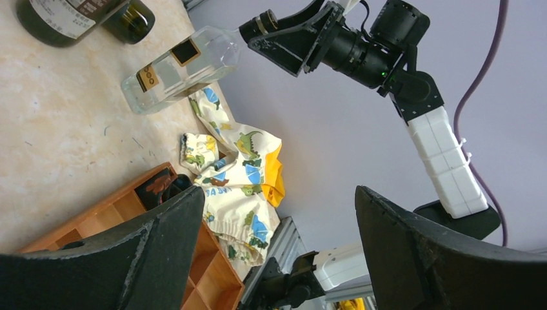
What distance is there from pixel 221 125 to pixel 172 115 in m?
0.151

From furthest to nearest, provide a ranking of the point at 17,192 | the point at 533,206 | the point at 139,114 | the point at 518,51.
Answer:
the point at 533,206
the point at 518,51
the point at 139,114
the point at 17,192

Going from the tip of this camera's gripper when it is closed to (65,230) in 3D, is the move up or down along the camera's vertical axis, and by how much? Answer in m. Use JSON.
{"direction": "down", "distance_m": 0.057}

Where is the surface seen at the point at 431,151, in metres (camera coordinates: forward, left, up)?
(0.419, -0.232, 0.005)

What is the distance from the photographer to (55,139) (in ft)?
1.137

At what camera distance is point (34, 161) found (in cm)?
31.7

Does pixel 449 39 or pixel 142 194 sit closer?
pixel 142 194

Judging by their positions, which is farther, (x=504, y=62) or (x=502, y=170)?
(x=502, y=170)

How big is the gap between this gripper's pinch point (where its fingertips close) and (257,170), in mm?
498

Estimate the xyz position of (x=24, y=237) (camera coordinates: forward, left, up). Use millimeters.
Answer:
(285, 262, -85)

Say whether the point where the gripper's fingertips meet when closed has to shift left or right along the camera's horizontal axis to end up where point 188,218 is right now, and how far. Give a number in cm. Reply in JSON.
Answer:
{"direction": "left", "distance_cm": 4.0}

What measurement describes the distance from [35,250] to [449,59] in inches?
32.79

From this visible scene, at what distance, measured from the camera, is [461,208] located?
1.412 feet

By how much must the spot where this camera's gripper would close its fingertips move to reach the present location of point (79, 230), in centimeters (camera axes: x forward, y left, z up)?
(18.1, 23.8, -7.1)

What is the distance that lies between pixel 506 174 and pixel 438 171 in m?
0.424

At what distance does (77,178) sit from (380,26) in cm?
44.6

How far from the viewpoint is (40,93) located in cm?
34.9

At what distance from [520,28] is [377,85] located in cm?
48.9

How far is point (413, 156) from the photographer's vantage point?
76.3 cm

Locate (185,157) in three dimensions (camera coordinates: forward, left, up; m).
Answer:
(0.536, 0.178, -0.004)

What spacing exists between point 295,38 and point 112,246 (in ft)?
1.160

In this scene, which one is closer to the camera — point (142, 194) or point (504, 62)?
point (142, 194)

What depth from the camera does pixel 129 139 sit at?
44.9 cm

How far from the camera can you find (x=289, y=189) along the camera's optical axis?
0.893 metres

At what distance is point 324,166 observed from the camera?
843 mm

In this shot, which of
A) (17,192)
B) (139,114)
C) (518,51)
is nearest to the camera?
(17,192)

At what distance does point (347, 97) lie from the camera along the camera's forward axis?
77.9cm
